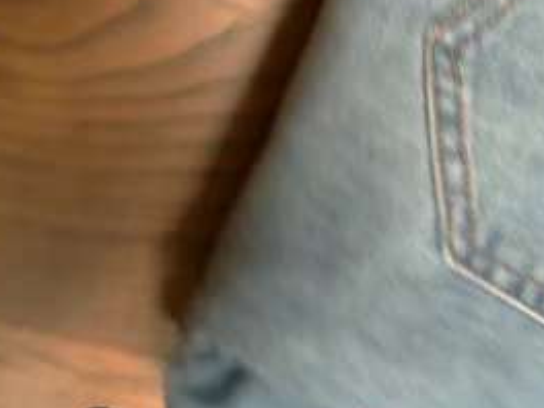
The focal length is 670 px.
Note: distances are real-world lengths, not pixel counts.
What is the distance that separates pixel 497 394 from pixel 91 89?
0.178m

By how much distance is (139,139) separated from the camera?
220mm

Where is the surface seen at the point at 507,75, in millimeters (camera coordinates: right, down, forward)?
(77, -42, 224)

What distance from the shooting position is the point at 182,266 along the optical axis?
0.235 meters

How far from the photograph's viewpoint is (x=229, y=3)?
21.1 cm

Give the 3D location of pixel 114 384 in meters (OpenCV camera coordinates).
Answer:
(-0.059, 0.067, 0.245)

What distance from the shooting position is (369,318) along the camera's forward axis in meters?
0.235

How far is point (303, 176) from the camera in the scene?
0.733 feet

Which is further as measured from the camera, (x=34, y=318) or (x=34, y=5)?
(x=34, y=318)

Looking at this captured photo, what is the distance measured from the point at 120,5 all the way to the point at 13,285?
0.102m

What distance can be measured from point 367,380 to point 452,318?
0.121ft

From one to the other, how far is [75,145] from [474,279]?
144 mm

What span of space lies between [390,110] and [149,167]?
8.2 centimetres

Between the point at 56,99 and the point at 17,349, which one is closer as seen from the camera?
the point at 56,99

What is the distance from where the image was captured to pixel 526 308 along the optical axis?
0.242 meters

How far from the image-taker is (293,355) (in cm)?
23.6

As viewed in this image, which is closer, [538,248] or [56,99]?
[56,99]

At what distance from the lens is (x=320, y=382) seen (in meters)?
0.239

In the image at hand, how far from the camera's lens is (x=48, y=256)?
8.95 inches

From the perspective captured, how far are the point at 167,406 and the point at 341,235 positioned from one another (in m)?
0.093

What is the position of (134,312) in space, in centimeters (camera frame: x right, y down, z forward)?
(-4.9, 3.9, 23.7)
